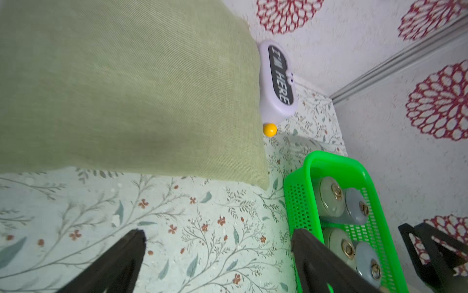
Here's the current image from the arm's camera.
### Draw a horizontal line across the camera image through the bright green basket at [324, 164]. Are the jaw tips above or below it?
below

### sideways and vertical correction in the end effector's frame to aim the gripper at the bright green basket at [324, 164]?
24.6 cm to the right, 13.0 cm down

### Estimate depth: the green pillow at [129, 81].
17.8 cm

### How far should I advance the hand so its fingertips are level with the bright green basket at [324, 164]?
27.1 cm

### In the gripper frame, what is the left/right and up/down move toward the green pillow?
10.2 cm to the left, 6.5 cm up

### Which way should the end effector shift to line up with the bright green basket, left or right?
right

